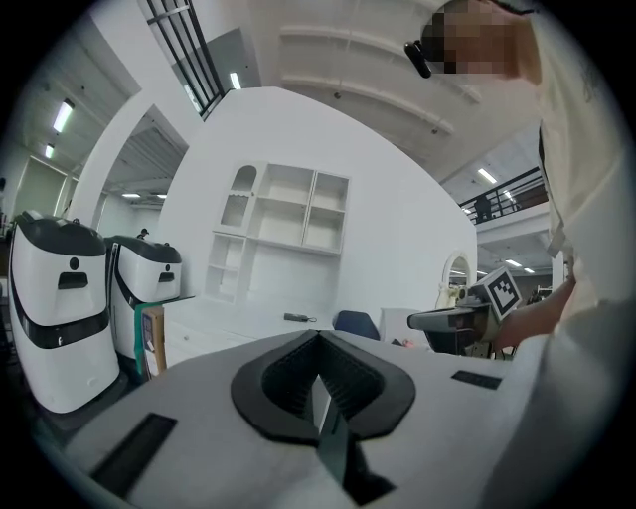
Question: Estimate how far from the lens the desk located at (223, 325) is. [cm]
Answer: 63.6 centimetres

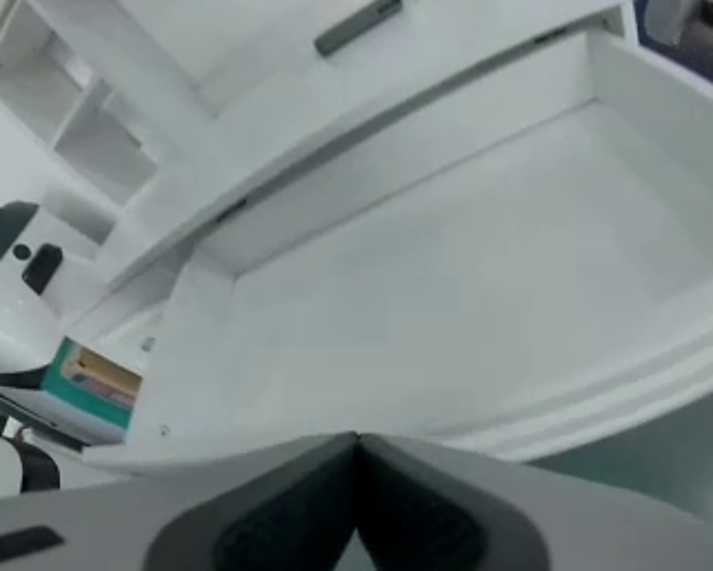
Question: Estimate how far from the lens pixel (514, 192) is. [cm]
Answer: 28.2 centimetres

